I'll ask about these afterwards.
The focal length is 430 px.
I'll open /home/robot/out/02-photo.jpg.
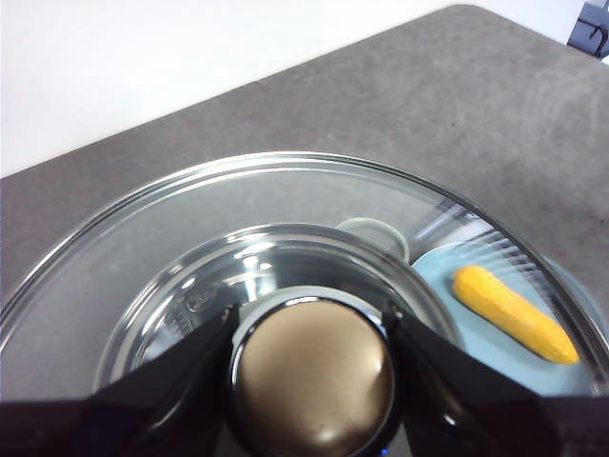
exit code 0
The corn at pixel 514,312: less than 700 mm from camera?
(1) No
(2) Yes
(2)
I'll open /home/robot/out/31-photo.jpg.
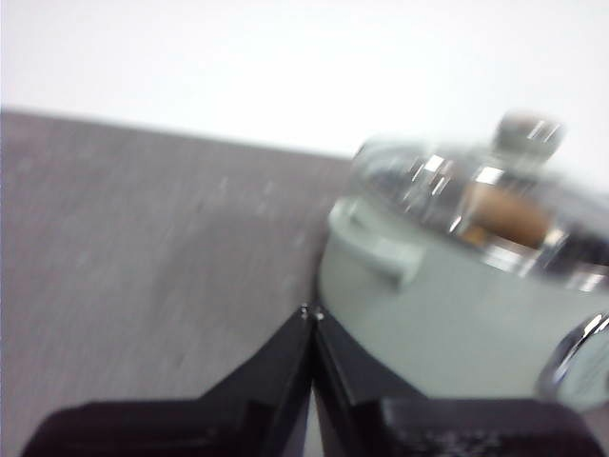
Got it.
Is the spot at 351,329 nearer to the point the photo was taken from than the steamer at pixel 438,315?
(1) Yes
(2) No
(2)
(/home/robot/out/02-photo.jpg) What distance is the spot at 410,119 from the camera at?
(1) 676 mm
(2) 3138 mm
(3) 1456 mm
(1)
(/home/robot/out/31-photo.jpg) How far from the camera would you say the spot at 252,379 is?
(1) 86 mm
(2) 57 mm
(1)
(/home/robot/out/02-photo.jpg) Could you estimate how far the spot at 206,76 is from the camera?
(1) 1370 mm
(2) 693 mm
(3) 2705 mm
(2)
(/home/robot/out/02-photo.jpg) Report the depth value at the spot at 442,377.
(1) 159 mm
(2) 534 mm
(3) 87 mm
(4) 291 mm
(3)
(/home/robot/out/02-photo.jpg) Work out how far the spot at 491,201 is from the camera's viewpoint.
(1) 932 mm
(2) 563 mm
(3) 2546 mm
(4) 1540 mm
(2)
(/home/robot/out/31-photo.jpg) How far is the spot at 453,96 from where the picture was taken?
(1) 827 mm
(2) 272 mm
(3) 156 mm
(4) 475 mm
(1)
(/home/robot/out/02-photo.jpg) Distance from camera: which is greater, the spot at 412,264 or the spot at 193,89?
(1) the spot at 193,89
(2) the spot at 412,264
(1)
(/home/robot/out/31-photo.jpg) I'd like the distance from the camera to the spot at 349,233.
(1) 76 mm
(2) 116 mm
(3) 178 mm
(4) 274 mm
(4)
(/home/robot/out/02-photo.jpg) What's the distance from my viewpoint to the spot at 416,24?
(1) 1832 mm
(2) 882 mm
(2)
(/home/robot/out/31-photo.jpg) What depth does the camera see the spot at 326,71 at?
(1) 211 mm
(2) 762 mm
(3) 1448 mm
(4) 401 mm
(2)
